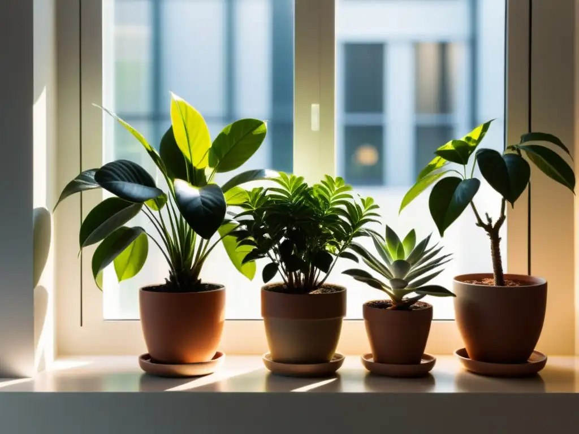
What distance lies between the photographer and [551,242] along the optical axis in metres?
1.66

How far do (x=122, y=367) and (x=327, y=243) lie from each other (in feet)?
1.99

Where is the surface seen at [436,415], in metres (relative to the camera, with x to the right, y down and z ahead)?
(0.32, 0.43, 1.35)

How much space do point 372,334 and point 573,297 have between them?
1.98 feet

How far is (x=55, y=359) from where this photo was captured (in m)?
1.64

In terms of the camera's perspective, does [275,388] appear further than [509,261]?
No

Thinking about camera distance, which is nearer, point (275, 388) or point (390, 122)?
point (275, 388)

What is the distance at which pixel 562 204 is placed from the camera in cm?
166

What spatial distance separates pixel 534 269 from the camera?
1670 mm

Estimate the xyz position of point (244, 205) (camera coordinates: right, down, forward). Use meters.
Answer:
(-0.11, -0.03, 1.49)

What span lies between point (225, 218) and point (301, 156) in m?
0.29

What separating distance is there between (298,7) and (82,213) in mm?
803

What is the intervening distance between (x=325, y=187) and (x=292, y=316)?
328 millimetres

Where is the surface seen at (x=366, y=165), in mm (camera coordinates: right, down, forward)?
(213, -143, 1704)

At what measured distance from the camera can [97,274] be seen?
1416 mm

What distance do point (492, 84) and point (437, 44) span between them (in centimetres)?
19

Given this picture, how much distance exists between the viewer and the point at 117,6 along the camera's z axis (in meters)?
1.69

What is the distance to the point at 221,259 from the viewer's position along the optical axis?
1.72 m

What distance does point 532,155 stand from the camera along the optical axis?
56.2 inches

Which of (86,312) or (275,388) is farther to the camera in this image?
(86,312)

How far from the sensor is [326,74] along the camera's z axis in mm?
1680
